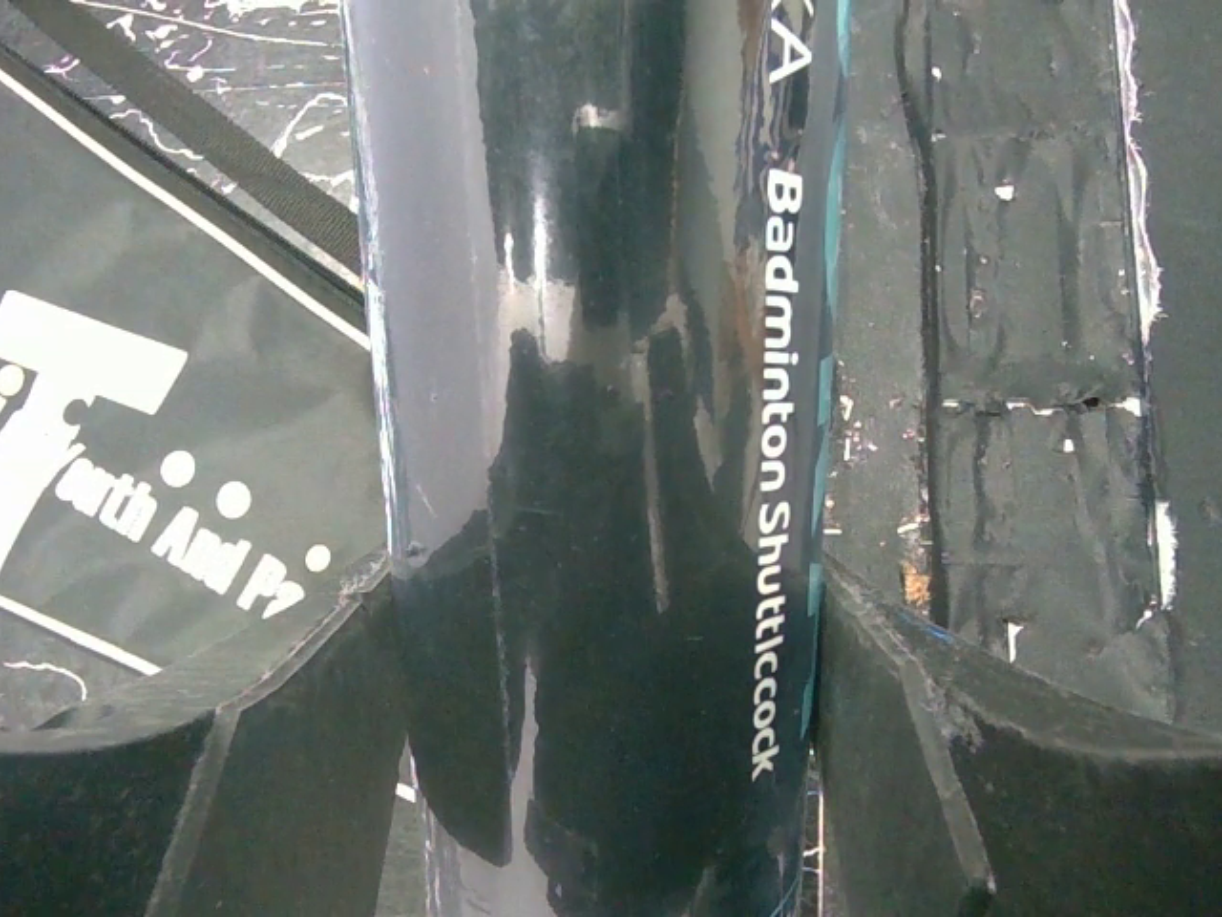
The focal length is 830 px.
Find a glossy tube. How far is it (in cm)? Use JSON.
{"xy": [600, 134], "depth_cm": 8.6}
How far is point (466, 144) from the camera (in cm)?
8.9
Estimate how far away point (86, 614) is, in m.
0.280
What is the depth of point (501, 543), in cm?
9.9
